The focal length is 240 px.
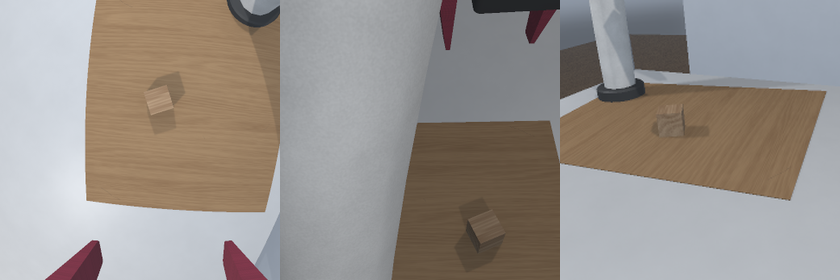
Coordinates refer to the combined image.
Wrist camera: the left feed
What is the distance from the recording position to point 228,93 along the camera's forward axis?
1.142 feet

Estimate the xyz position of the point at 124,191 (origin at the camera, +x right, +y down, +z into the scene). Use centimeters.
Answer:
(-2.7, 8.8, 40.4)

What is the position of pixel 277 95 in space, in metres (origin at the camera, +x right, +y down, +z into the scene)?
(0.222, -0.074, 0.338)

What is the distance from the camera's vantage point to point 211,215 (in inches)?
15.61

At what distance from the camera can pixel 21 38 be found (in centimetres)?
37.0

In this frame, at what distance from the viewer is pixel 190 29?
1.097ft

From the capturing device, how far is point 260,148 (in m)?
0.360

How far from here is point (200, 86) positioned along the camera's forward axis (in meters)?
0.352

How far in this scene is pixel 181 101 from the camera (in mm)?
361

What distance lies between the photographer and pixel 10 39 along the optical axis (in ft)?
1.224

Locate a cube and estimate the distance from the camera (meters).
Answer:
(158, 99), 0.331 meters
